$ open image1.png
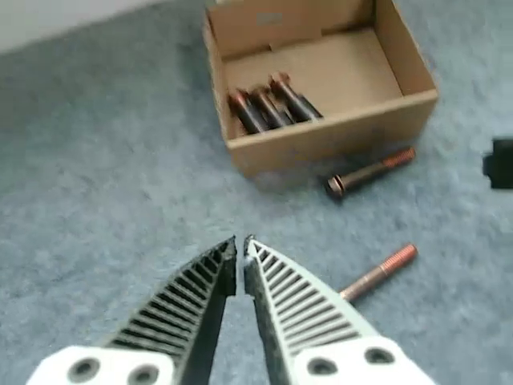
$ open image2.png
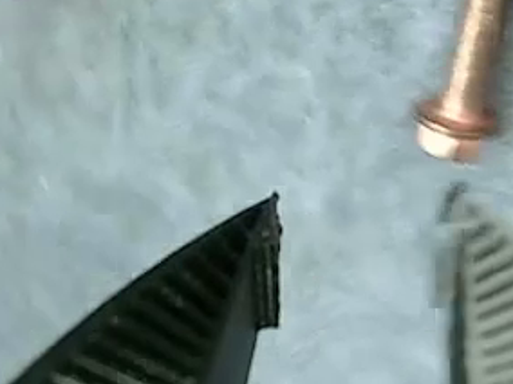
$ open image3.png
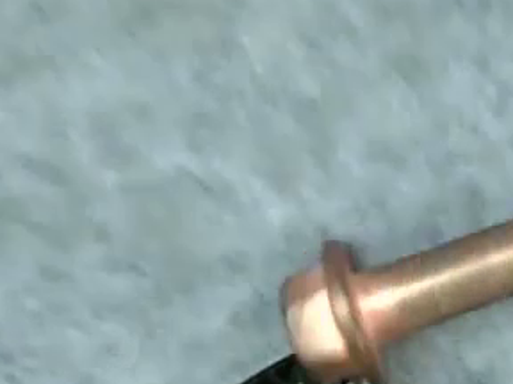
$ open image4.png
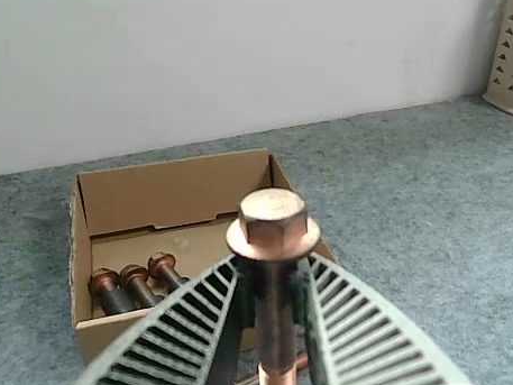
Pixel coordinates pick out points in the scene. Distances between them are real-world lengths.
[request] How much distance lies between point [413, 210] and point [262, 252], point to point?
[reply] Roughly 14in in a straight line.
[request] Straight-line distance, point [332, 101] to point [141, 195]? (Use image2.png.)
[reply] Somewhere around 2in.
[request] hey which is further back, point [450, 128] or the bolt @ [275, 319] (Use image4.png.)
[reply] Point [450, 128] is further.
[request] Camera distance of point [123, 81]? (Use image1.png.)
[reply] Depth: 15in.
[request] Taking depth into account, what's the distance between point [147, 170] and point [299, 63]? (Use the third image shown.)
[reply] Just about 1in.
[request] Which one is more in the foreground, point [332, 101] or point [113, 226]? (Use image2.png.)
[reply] That's point [332, 101].
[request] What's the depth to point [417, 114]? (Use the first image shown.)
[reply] 10in, roughly.
